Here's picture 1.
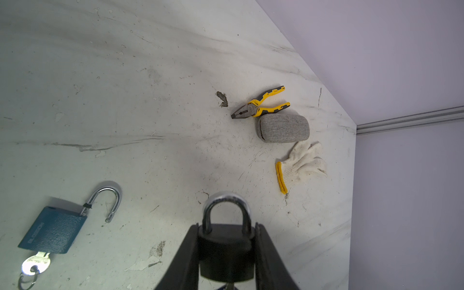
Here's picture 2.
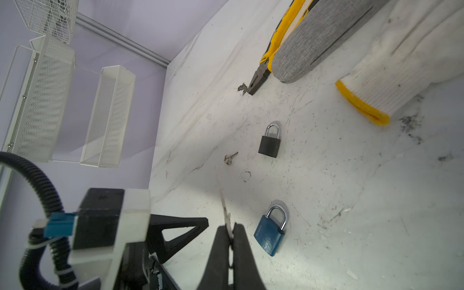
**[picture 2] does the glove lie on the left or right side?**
right

